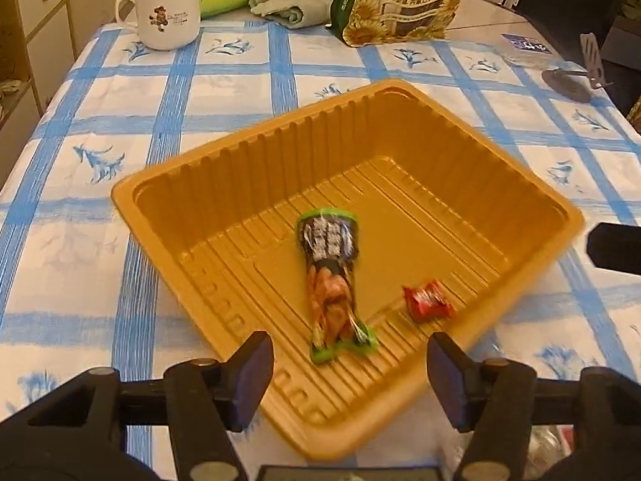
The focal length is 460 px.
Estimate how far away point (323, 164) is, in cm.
38.2
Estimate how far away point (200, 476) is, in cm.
5.9
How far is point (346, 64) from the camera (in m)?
0.543
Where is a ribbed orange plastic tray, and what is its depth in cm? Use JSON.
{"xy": [443, 207], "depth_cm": 39.6}
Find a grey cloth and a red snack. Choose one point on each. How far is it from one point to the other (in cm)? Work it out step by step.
Grey cloth: at (299, 7), depth: about 56.3 cm
Red snack: at (426, 302), depth: about 30.4 cm
Offset across the image: about 36.2 cm
Depth offset = 56.3 - 30.4 = 25.9 cm
Total distance = sqrt(offset across the image^2 + depth offset^2) = sqrt(36.2^2 + 25.9^2) = 44.5 cm
